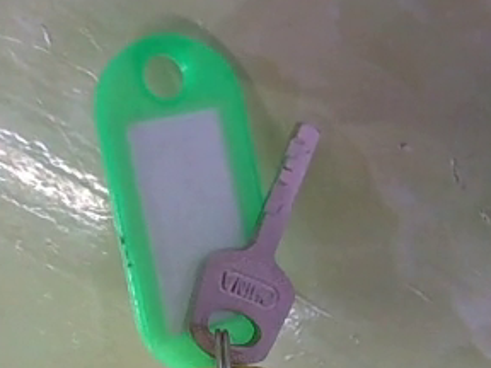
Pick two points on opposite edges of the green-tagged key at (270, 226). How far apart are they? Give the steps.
Physical size ≈ 3.0 cm
Endpoints: (237, 310), (311, 125)
Apparent size = √((311 - 237)² + (310 - 125)²) = 199 px
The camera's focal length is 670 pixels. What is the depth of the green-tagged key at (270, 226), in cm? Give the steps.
Depth = focal length · physical size / apparent size = 670 · 3.0 / 199 = 10.1 cm
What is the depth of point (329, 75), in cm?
9.8
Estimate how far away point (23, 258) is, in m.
0.111
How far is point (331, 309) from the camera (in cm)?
11.0
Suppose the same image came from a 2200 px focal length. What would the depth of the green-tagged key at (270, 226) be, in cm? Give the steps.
Depth = focal length · physical size / apparent size = 2200 · 3.0 / 199 = 33.2 cm
